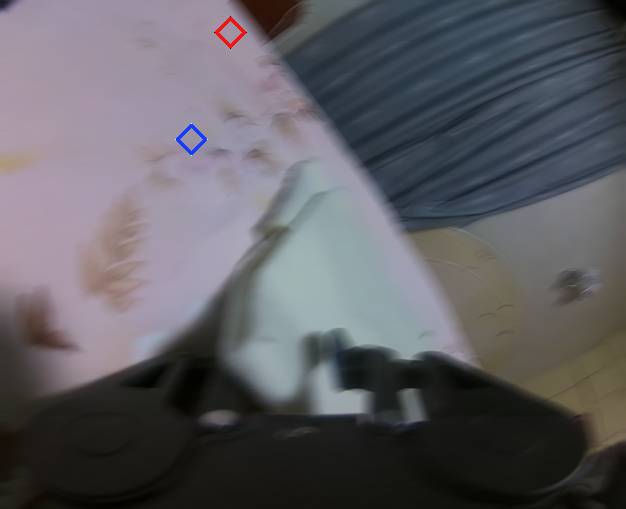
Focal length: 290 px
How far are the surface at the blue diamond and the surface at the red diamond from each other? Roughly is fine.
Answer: 9 inches
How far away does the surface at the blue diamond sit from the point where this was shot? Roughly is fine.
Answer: 6 inches
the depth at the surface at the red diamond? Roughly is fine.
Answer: 10 inches
